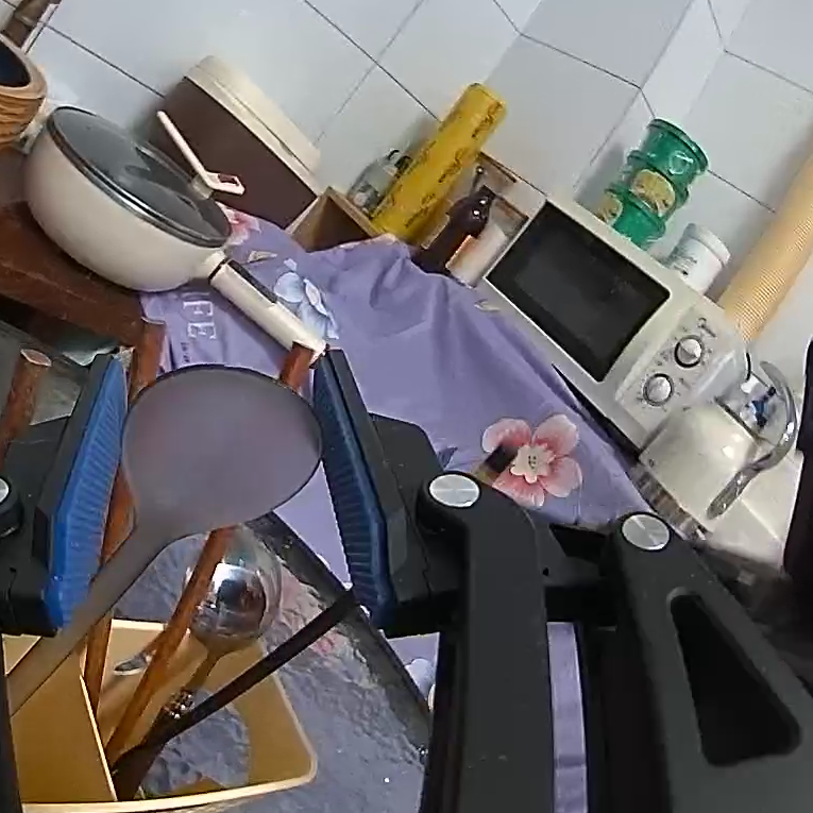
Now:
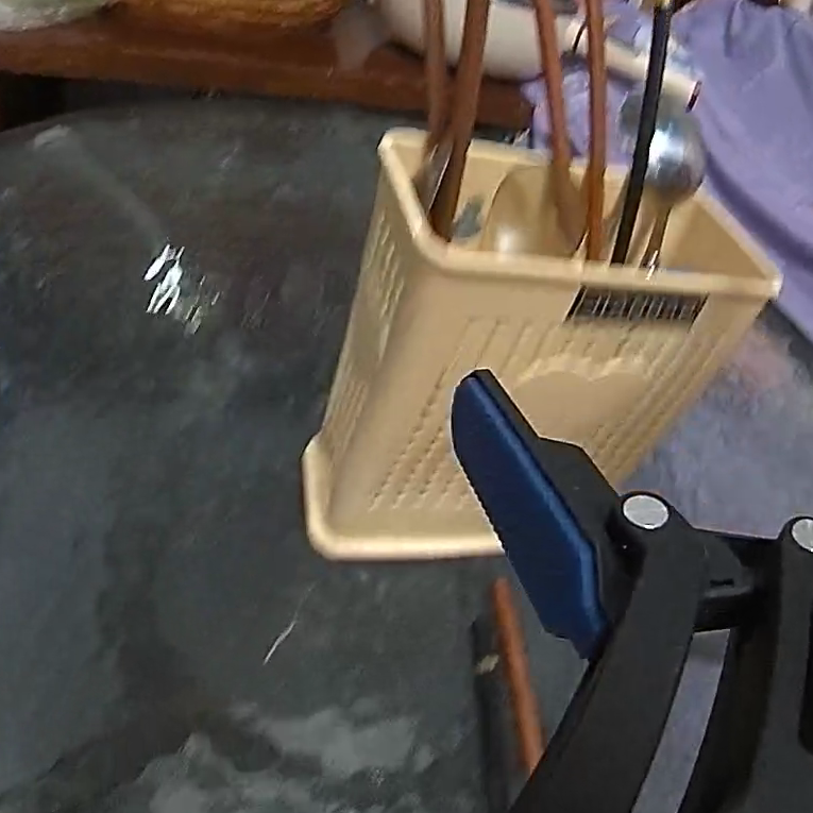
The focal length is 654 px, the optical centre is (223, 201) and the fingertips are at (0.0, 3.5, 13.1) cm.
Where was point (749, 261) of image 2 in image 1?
[298, 752]
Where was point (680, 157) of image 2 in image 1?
[251, 578]
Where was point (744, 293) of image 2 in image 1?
[270, 782]
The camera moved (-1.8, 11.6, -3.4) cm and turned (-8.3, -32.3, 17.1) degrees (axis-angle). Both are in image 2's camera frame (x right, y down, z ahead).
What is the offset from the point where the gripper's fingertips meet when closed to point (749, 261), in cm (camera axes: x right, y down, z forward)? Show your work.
In image 1: (298, 752)
Lens distortion: too large to triangulate
Estimated depth ≈ 17.7 cm
Right of the camera ≈ 18.9 cm
Down from the camera ≈ 2.2 cm
Offset = (right, down, depth) - fingertips = (18.9, 2.2, 17.7) - (0.0, 3.5, 13.1) = (18.9, -1.3, 4.6) cm
Between the fingers? no
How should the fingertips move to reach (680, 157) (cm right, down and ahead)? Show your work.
In image 1: (251, 578)
Lens distortion: too large to triangulate
Estimated depth ≈ 21.7 cm
Right of the camera ≈ 18.5 cm
Down from the camera ≈ -1.8 cm
Offset = (right, down, depth) - fingertips = (18.5, -1.8, 21.7) - (0.0, 3.5, 13.1) = (18.5, -5.3, 8.6) cm
Between the fingers? no
